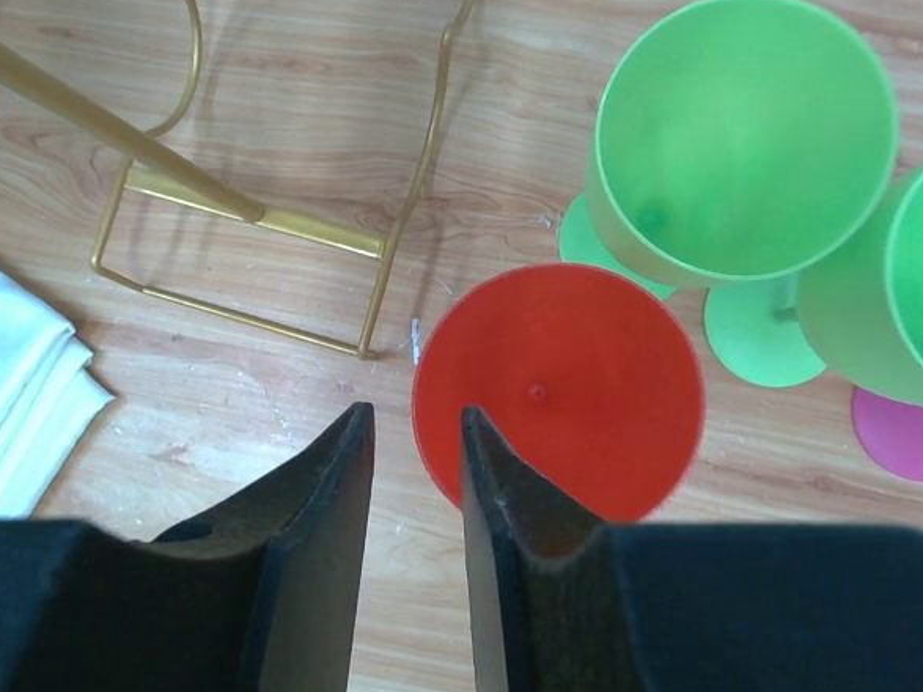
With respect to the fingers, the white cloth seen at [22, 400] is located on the left.
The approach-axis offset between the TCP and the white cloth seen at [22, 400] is 117 mm.
